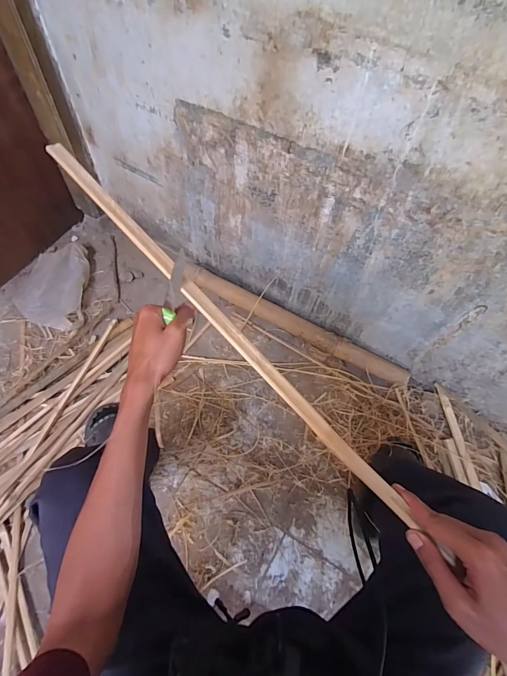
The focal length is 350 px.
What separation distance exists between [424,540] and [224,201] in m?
0.930

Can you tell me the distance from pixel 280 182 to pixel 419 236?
0.351 meters

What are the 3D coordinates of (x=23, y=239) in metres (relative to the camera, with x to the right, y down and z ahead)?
(-0.822, -0.350, 1.254)

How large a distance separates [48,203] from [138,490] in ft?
4.054

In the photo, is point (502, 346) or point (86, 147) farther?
point (86, 147)

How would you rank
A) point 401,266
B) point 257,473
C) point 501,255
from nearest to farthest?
point 501,255, point 401,266, point 257,473

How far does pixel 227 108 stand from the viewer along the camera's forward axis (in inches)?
30.90

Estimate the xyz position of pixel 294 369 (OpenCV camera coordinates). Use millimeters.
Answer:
(135, 102, 1145)

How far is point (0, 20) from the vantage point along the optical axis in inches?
34.07

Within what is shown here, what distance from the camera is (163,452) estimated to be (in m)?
1.012

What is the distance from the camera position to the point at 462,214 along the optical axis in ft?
2.261

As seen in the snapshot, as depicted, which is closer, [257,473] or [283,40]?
[283,40]

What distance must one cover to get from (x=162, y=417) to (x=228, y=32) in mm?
928

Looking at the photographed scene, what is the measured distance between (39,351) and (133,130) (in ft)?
2.422

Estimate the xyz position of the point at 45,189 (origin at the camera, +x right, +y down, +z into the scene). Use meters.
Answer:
(-0.729, -0.521, 1.230)

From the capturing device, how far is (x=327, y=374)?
3.806ft

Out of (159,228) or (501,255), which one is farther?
(159,228)

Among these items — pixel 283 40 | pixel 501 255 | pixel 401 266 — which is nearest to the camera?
pixel 283 40

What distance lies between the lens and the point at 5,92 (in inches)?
38.95

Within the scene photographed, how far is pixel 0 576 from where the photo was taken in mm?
873

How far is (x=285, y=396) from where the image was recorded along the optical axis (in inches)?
15.57

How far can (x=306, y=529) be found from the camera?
0.945 meters

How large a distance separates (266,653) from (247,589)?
540 millimetres
